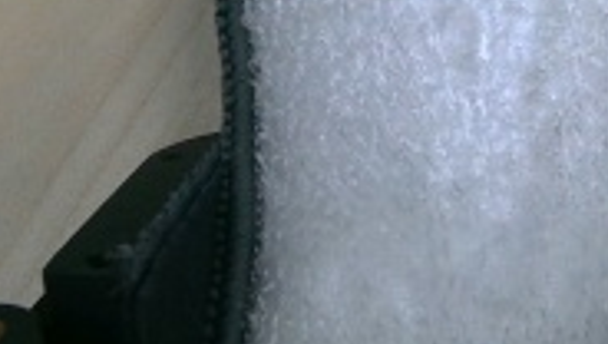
Let me know the depth of the spot at pixel (143, 64). -> 12.2 cm
What's the camera depth reading for the spot at pixel (566, 54)? -> 9.5 cm
Range to the spot at pixel (299, 133)? -> 9.4 cm
Is it the case that the spot at pixel (328, 4) is closer to the camera than the spot at pixel (11, 90)? -> Yes
The spot at pixel (480, 167): less than 13 cm from camera? -> Yes
